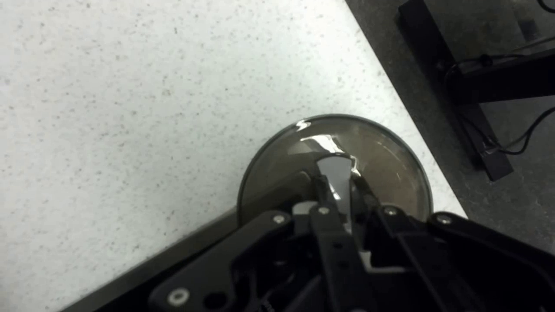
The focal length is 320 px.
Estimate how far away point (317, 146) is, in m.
0.175
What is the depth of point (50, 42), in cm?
18.6
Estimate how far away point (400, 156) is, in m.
0.173
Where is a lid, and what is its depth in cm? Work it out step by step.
Pixel: (328, 139)
Edge pixels: (247, 169), (421, 166)
Apparent size = √((421 - 247)² + (169 - 166)²) = 174 px
True size ≈ 9.6 cm
Distance = focal length × true size / apparent size = 320 × 9.6 / 174 = 17.7 cm
